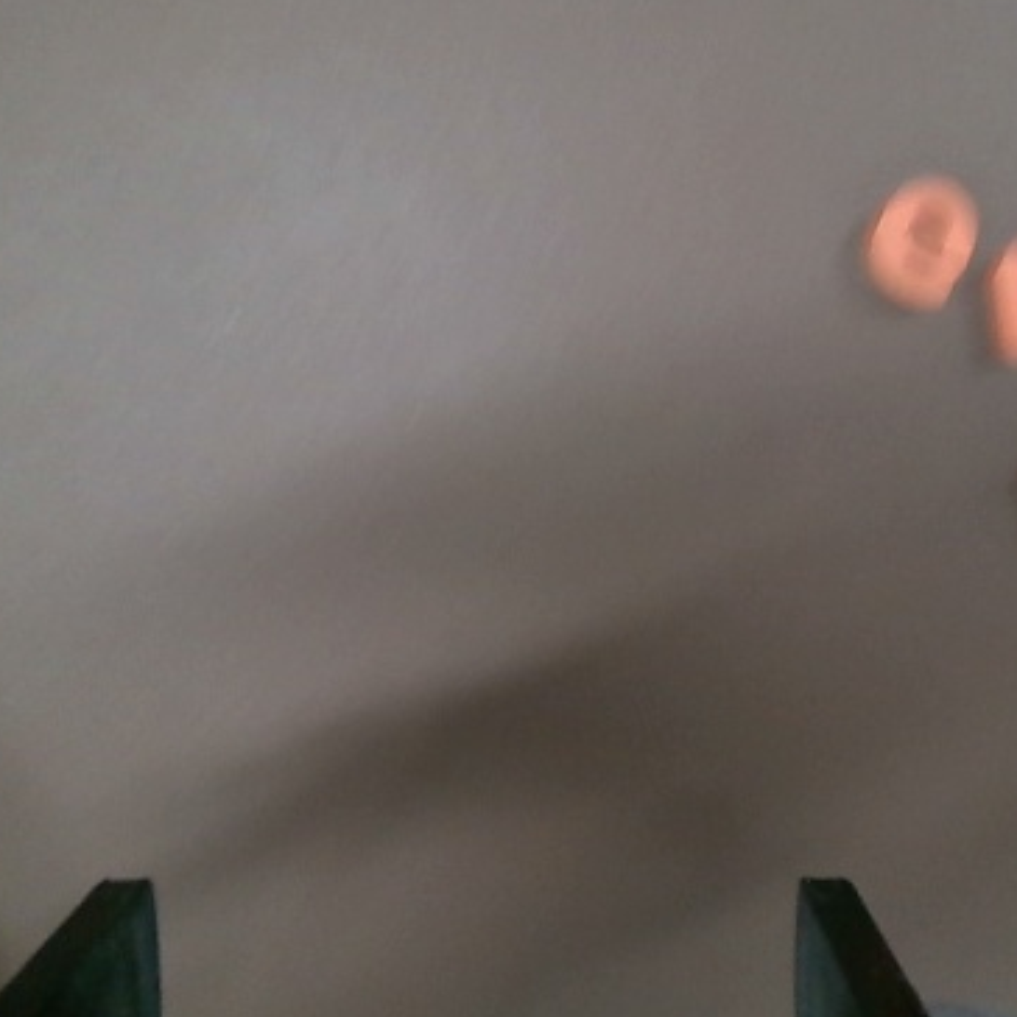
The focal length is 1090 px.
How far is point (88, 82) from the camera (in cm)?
24.3
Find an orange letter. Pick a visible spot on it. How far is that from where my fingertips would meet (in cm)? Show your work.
Where the fingertips would meet: at (479, 902), depth ≈ 16.4 cm
Orange letter: at (920, 241), depth ≈ 26.1 cm
Ahead = object depth - fingertip depth = 26.1 - 16.4 = 9.7 cm
Right of the fingertips ≈ 10.0 cm
Down from the fingertips ≈ -12.3 cm
Straight-line distance = √(ahead² + right² + down²) = √(9.7² + 10.0² + (-12.3)²) = 18.6 cm
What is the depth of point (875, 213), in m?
0.265
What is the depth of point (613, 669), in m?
0.270
